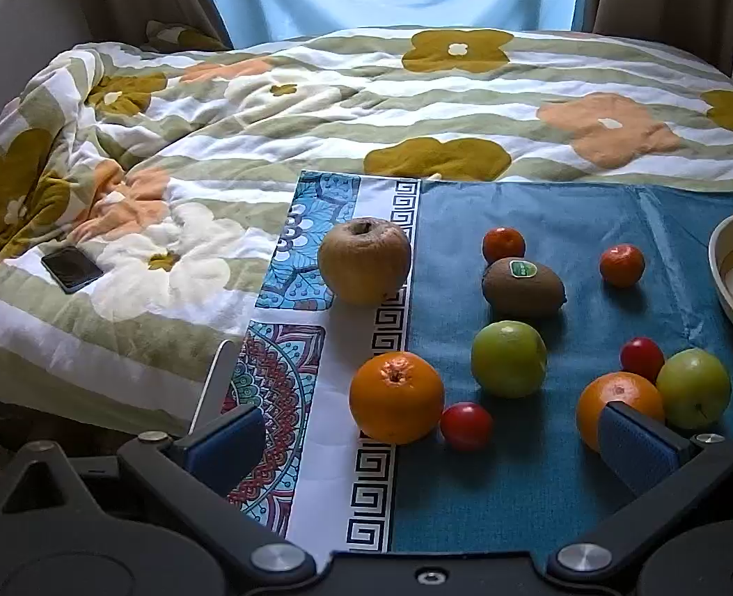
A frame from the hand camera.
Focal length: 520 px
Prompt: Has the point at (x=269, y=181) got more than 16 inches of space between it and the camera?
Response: yes

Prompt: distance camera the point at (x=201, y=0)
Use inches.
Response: 58.0 inches

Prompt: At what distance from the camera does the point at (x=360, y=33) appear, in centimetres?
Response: 129.1 centimetres

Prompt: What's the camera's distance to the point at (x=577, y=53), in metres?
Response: 1.128 metres

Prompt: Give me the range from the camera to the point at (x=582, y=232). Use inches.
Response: 18.0 inches

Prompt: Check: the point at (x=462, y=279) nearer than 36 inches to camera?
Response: yes

